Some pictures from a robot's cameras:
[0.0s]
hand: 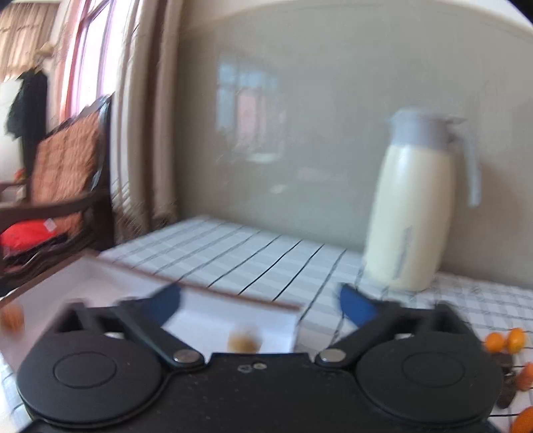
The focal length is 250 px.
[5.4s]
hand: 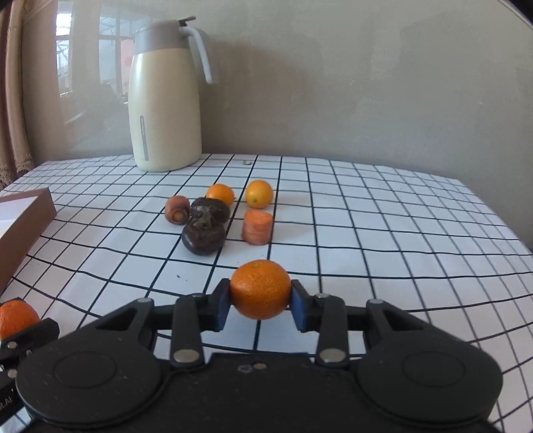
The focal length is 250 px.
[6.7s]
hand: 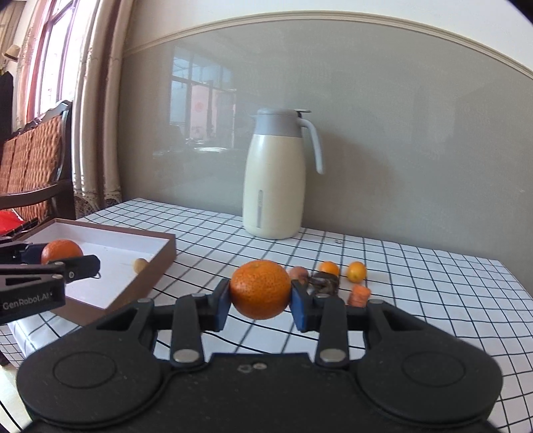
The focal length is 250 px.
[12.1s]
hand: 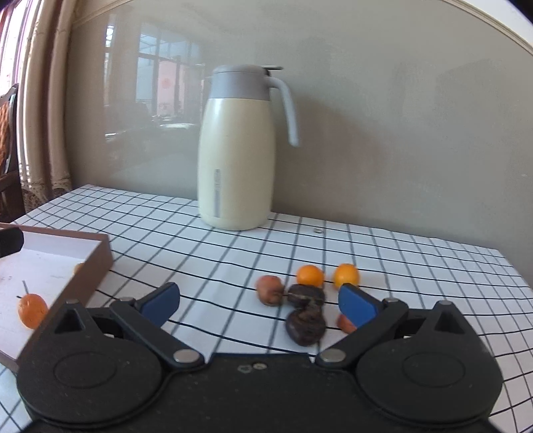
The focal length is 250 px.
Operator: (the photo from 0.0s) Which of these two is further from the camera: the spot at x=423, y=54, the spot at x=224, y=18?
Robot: The spot at x=224, y=18.
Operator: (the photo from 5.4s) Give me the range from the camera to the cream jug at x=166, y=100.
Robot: 0.342m.
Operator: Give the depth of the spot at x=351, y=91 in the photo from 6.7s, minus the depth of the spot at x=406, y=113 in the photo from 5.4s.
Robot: 0.082m.
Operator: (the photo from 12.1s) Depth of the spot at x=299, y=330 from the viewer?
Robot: 0.215m.
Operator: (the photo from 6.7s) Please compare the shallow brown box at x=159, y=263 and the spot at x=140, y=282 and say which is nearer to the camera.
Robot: The spot at x=140, y=282.
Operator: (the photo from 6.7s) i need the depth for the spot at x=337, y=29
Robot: 0.450m.
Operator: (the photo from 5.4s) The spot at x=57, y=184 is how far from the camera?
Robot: 0.382m.
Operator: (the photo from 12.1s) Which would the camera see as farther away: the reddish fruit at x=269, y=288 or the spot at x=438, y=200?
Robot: The spot at x=438, y=200.
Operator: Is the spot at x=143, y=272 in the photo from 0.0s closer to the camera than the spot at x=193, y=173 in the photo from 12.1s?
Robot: Yes.
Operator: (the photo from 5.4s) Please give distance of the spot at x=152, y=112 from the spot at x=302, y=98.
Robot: 0.281m.
